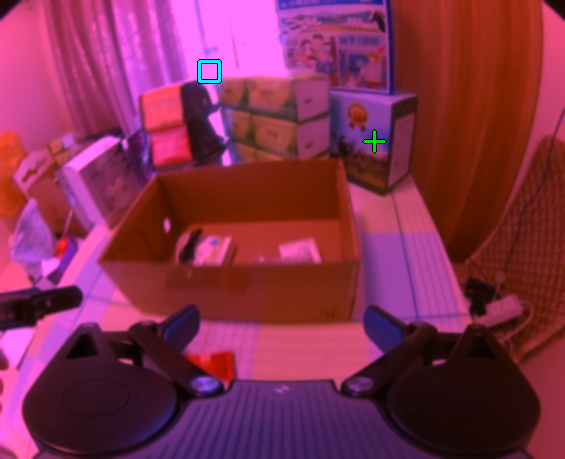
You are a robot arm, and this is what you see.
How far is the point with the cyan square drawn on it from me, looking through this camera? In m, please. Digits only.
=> 1.322
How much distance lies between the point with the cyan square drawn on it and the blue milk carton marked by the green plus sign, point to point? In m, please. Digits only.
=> 1.366
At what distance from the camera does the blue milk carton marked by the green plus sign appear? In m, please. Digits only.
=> 0.457
